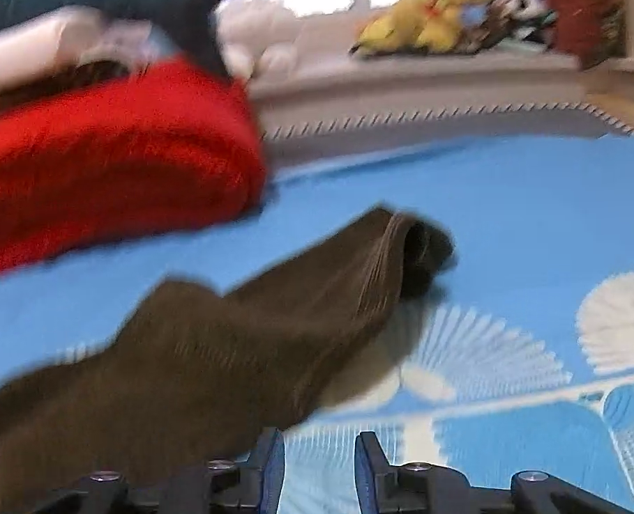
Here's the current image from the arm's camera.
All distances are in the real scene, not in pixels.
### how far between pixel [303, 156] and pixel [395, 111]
32.9 cm.

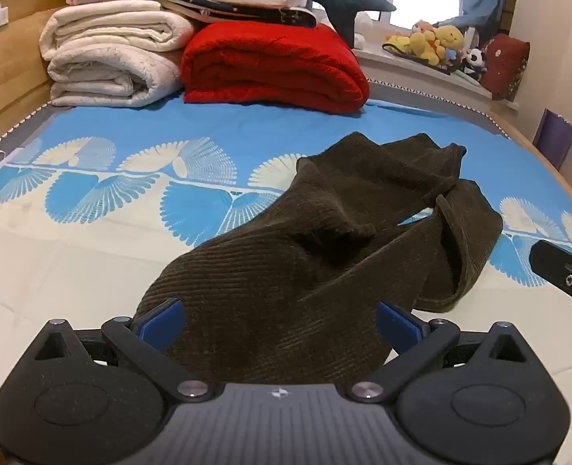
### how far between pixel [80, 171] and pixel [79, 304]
37.3 cm.

